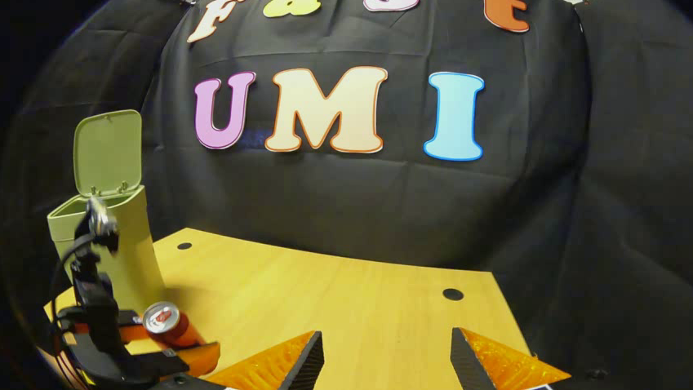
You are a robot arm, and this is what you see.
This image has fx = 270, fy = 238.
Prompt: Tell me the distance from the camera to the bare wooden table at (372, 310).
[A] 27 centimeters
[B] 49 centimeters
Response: [B] 49 centimeters

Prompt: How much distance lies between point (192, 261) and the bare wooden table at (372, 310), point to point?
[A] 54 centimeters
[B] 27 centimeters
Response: [A] 54 centimeters

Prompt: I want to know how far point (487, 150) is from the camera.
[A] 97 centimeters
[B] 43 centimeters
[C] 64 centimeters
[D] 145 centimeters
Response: [C] 64 centimeters

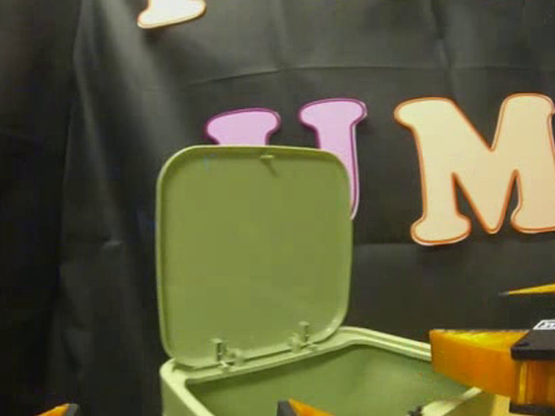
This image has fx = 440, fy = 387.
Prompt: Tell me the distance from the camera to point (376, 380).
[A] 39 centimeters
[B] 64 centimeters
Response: [A] 39 centimeters

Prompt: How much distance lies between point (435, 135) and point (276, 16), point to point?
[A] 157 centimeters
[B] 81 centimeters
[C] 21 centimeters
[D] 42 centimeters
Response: [D] 42 centimeters

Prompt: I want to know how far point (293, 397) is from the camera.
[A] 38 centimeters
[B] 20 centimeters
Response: [A] 38 centimeters

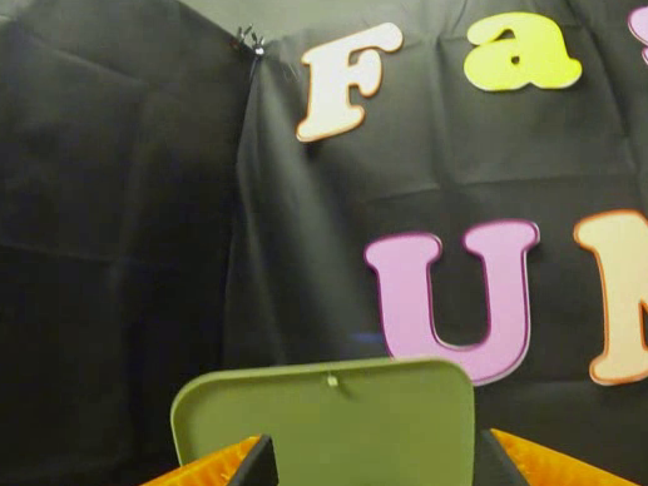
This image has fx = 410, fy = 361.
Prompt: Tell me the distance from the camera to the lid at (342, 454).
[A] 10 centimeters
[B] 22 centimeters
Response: [B] 22 centimeters

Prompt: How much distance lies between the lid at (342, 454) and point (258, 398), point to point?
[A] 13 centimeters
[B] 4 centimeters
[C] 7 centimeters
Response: [C] 7 centimeters

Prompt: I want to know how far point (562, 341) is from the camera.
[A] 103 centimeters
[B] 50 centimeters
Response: [B] 50 centimeters

